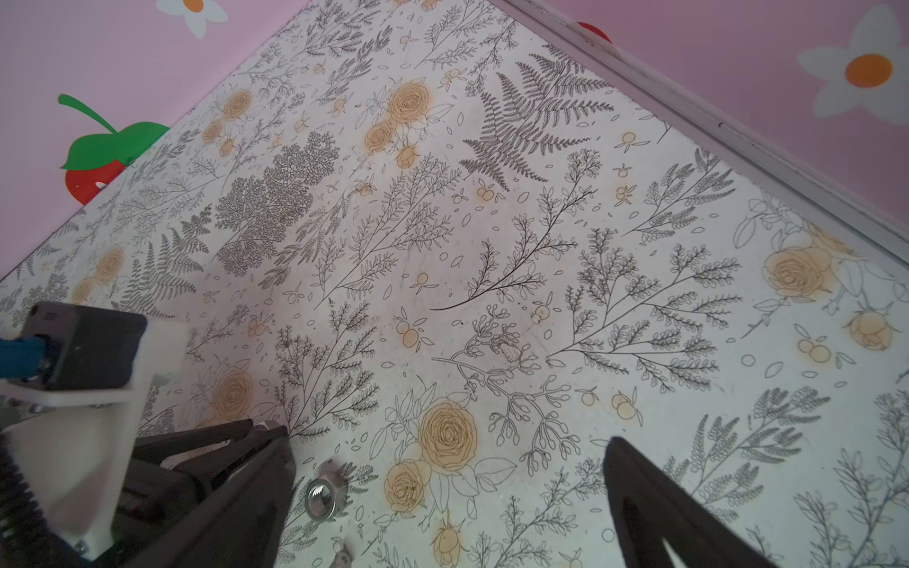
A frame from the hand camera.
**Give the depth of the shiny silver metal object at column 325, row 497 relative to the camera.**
21.6cm.

